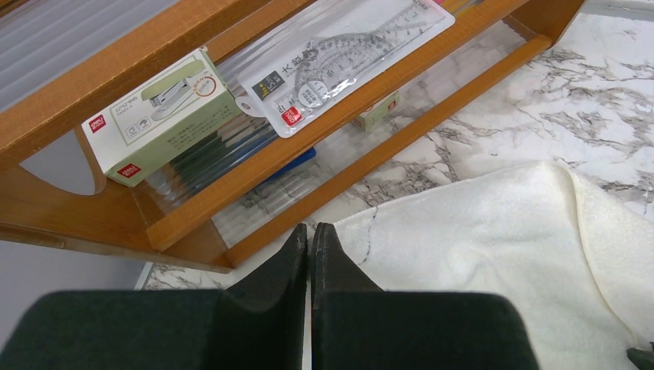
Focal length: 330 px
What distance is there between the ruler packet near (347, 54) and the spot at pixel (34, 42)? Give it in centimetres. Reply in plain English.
In the real scene, the ruler packet near (347, 54) and the spot at pixel (34, 42) are separated by 20.0 cm, point to point.
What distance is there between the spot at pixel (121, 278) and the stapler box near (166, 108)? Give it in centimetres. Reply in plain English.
In the real scene, the spot at pixel (121, 278) and the stapler box near (166, 108) are separated by 28.2 cm, point to point.
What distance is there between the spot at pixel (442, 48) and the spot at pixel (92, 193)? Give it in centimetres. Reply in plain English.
In the real scene, the spot at pixel (442, 48) and the spot at pixel (92, 193) are separated by 28.5 cm, point to point.
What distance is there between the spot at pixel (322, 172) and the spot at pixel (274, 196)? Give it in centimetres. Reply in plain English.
In the real scene, the spot at pixel (322, 172) and the spot at pixel (274, 196) are separated by 6.6 cm, point to point.
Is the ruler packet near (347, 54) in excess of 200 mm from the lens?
yes
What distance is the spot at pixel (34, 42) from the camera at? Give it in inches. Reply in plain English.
Measured from the camera, the spot at pixel (34, 42) is 5.8 in away.
